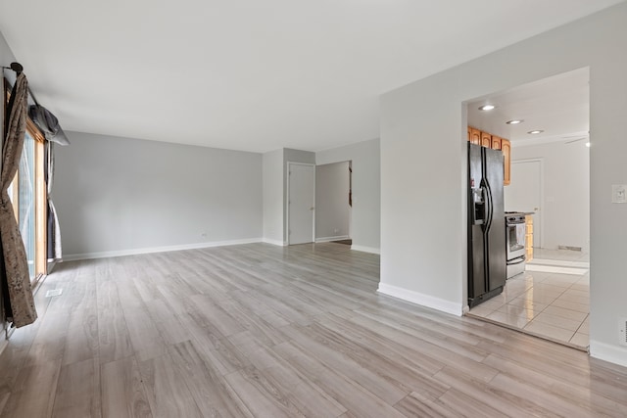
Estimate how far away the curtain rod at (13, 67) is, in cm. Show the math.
Opposite edges: (3, 66), (21, 73)
Real size ≈ 16.2 cm
Apparent size = sqrt((21 - 3)^2 + (73 - 66)^2) = 19 px
Focal length ≈ 270 px
Depth = focal length * real size / apparent size = 270 * 16.2 / 19 = 230.2 cm
